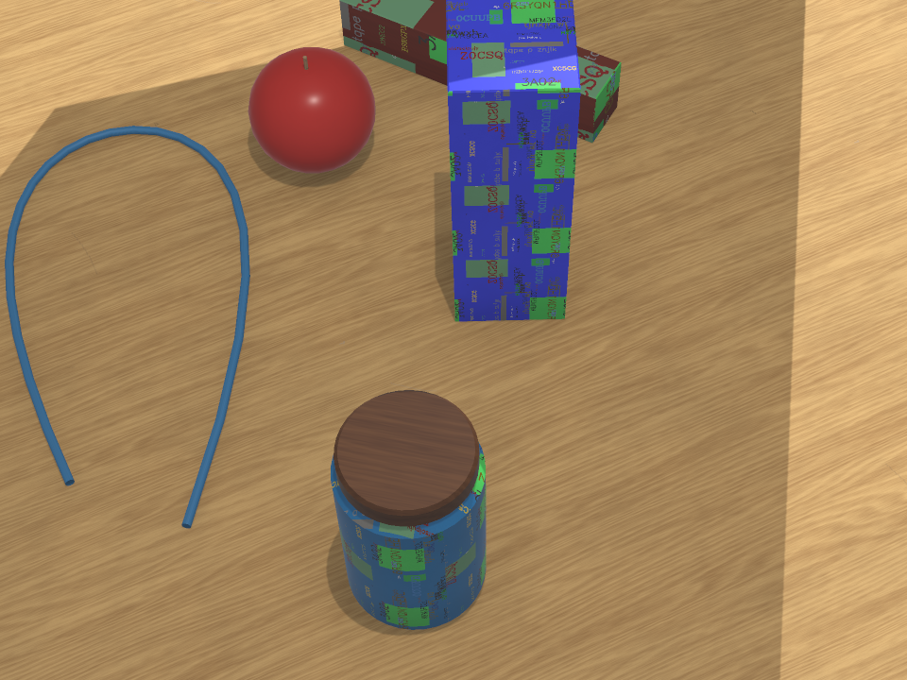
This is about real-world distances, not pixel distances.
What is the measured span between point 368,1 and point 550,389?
1.055ft

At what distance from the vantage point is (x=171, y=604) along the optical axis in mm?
852

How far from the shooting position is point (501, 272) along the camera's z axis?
0.917m

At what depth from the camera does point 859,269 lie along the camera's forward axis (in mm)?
977

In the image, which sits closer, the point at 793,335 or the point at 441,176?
the point at 793,335

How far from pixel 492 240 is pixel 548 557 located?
18.7cm

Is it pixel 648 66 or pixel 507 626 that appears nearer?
pixel 507 626

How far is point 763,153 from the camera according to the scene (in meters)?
1.035

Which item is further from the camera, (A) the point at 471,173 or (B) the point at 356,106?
(B) the point at 356,106

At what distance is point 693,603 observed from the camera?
33.32 inches

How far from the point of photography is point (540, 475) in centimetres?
89.5

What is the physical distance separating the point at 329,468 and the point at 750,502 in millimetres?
247

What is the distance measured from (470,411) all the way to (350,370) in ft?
0.263

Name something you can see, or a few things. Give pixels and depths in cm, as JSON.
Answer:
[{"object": "jar", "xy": [411, 508], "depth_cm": 73.3}]

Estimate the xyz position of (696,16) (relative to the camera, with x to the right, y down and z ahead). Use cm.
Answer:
(17.8, -23.7, 111.2)

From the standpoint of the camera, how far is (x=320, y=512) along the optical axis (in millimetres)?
884

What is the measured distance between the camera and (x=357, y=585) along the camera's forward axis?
0.822 metres

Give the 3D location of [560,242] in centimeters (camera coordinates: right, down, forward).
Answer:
(6.3, -5.8, 89.4)
